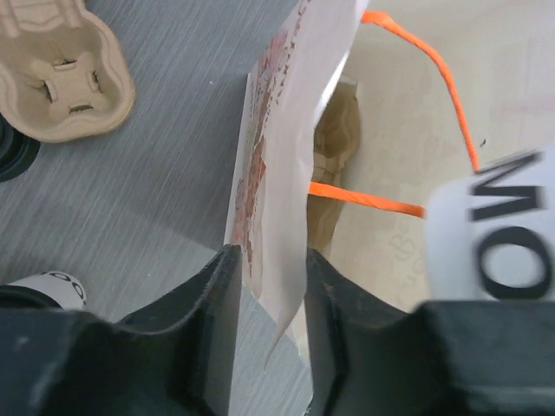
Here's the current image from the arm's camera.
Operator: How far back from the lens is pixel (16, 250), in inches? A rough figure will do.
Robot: 13
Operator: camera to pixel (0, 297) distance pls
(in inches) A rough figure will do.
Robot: 9
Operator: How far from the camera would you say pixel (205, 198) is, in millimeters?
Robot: 380
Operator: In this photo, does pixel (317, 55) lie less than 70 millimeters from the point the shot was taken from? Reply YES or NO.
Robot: NO
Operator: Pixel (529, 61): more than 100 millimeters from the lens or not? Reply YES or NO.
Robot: YES
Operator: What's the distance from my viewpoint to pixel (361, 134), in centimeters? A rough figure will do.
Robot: 36
